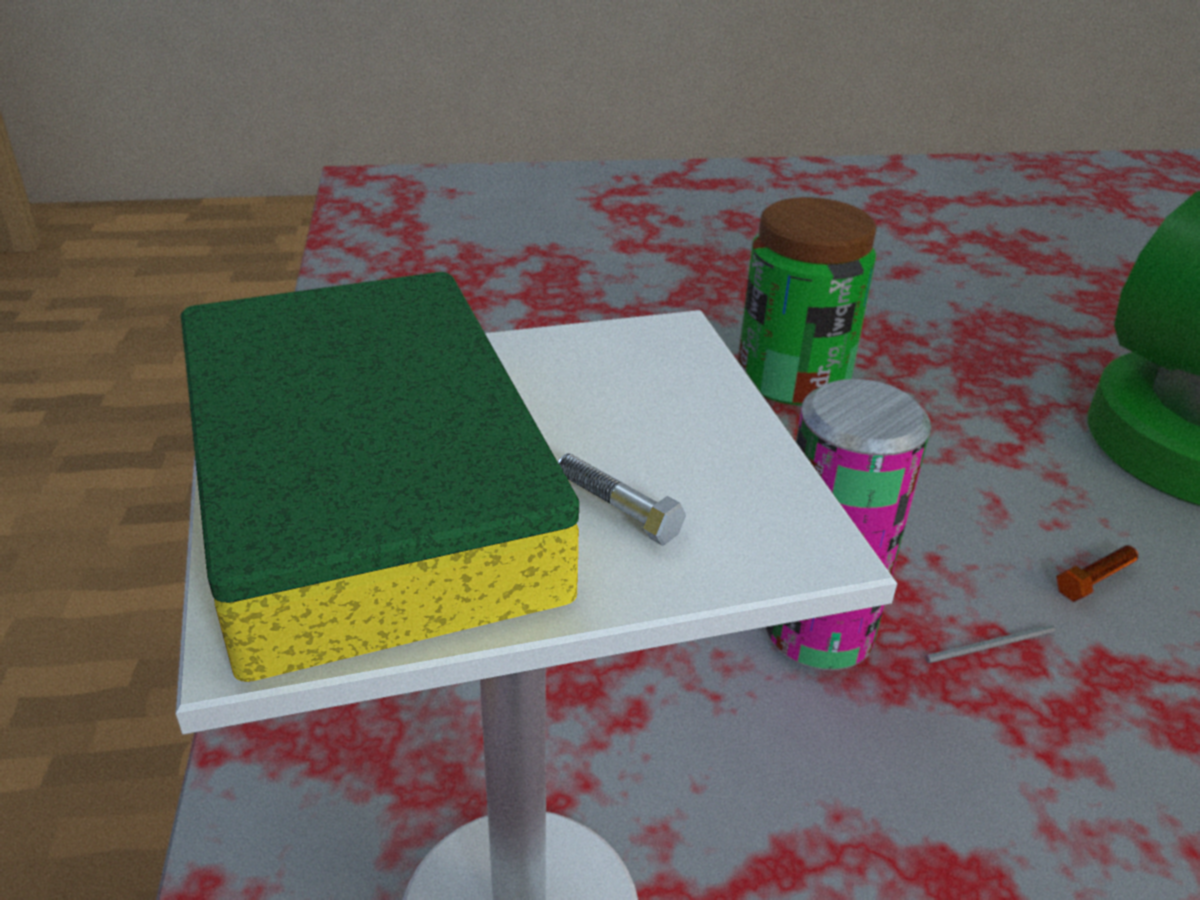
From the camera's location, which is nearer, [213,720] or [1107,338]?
[213,720]

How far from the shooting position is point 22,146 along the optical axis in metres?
2.71

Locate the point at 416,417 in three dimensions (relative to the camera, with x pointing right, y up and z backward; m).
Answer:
(-0.039, 0.007, -0.222)

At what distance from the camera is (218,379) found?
232 millimetres

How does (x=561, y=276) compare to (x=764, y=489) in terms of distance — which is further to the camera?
(x=561, y=276)

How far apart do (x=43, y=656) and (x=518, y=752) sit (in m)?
1.44

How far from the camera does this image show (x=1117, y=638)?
1.679 feet

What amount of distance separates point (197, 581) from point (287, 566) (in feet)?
0.15

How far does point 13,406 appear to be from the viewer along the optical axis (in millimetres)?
2014

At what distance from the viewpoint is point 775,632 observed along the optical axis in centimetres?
49.2

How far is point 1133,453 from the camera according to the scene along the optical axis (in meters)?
0.61

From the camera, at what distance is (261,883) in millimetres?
394

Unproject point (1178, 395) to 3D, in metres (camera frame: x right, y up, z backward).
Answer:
(0.341, 0.032, -0.610)

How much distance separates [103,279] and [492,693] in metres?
2.49

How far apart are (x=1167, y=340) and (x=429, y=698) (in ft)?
1.50

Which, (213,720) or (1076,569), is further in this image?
(1076,569)

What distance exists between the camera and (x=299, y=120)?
2.77 metres
